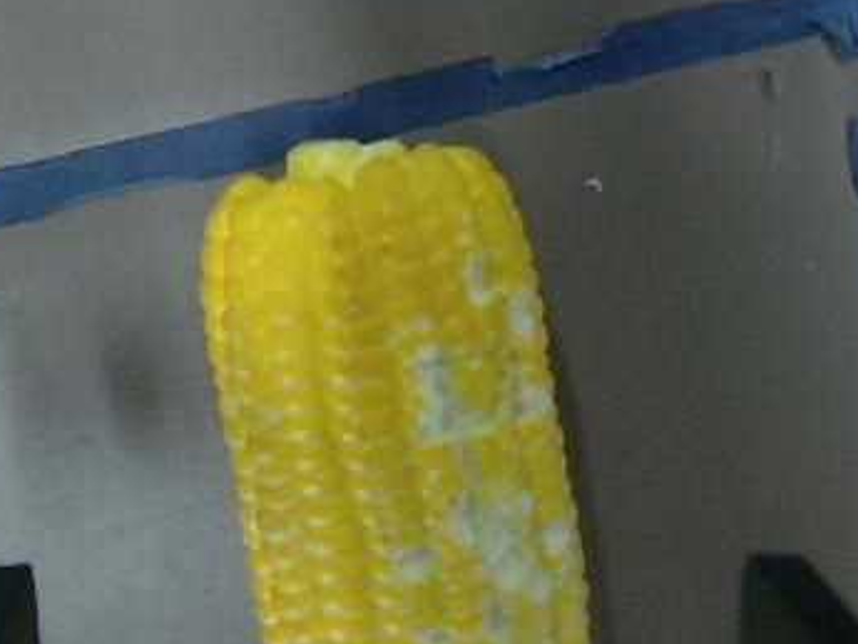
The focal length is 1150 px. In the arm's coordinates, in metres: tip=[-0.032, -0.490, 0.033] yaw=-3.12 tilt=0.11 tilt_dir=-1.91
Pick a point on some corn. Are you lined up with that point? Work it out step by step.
Corn: pixel (369, 282)
Spot straight below the gripper: (379, 588)
Offset right in the picture ≈ -0.001 m
Offset up in the picture ≈ 0.043 m
Picture right, in the arm's axes = (cos(yaw), sin(yaw)) = (cos(-3.12), sin(-3.12)) = (-1.000, -0.022)
Picture up, in the arm's axes = (-sin(yaw), cos(yaw)) = (0.022, -1.000)
Move = offset right · picture right + offset up · picture up = -0.001 · (-1.000, -0.022) + 0.043 · (0.022, -1.000) = (0.002, -0.043) m
Goal = tip + move = (-0.032, -0.490) + (0.002, -0.043) = (-0.030, -0.533) m
Length of the move = √(0.002² + (-0.043)²) = 0.043 m
Lined up (within 0.02 m)? 0.043 ≥ 0.02, so no
